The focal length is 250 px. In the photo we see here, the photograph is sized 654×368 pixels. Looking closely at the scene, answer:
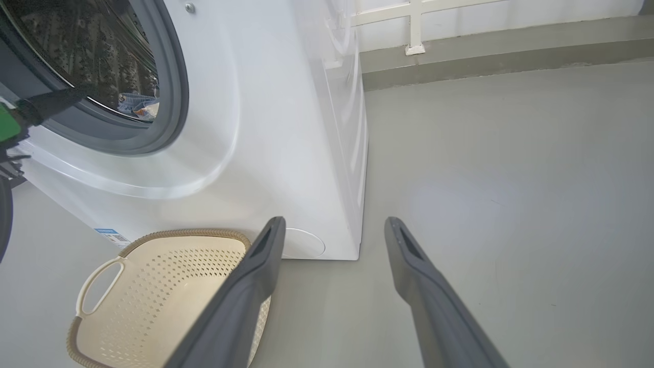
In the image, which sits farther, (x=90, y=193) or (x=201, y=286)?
(x=201, y=286)

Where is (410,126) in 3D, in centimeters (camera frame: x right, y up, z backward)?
(24.6, 17.2, -74.1)

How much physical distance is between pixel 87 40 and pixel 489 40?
44.67 inches

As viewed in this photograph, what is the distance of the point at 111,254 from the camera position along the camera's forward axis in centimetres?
63.5

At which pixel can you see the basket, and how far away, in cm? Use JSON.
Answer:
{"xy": [102, 271], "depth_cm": 40.2}

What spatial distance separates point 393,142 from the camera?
0.703 meters

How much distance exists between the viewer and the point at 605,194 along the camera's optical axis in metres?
0.451

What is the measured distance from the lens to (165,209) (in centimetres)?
41.5

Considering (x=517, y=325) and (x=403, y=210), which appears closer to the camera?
(x=517, y=325)

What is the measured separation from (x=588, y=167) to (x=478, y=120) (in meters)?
0.277

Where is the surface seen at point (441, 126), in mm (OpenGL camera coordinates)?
(332, 168, -720)

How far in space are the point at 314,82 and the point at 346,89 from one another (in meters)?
0.144

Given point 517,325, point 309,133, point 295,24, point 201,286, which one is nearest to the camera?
point 295,24

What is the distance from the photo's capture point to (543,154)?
55.9 centimetres

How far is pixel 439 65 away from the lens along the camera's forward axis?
2.701 ft

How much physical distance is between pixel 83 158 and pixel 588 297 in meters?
0.790

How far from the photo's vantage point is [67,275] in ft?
2.013

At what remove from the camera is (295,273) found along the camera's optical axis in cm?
48.1
